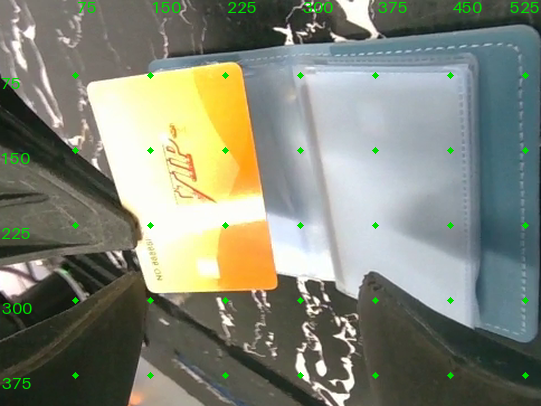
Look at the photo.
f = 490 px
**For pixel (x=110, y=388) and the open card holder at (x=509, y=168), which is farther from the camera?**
The open card holder at (x=509, y=168)

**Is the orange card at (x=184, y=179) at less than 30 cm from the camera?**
Yes

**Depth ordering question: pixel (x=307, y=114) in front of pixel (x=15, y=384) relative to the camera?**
No

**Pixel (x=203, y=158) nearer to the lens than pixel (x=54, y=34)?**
Yes

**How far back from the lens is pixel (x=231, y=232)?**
Approx. 17.2 cm

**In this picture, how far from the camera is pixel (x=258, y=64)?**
Approx. 18.0 cm

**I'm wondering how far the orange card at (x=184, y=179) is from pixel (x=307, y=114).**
Approx. 4.8 cm

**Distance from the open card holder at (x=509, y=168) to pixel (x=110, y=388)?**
Approx. 11.9 cm

